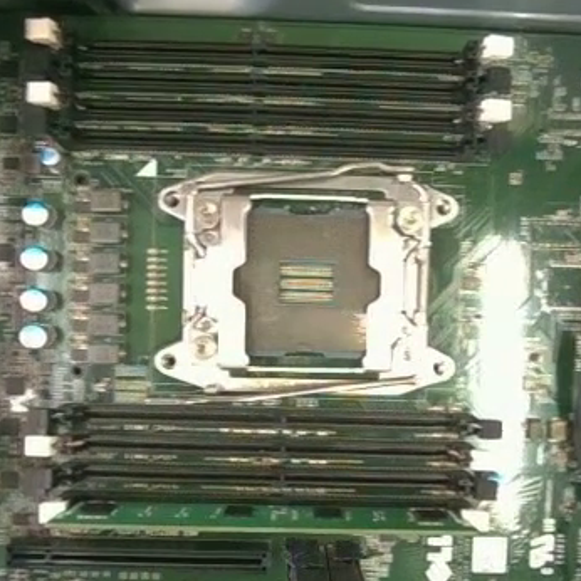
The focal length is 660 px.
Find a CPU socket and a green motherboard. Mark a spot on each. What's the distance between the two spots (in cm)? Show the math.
CPU socket: at (304, 264), depth ~ 22.9 cm
Green motherboard: at (66, 437), depth ~ 22.0 cm
Gap in the image plane ~ 9.9 cm
Depth gap = 22.9 - 22.0 = 0.9 cm
Distance = sqrt(gap in the image plane**2 + depth gap**2) = sqrt(9.9**2 + 0.9**2) = 9.9 cm
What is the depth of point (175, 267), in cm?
23.0
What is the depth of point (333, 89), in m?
0.226
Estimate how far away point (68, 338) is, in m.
0.231
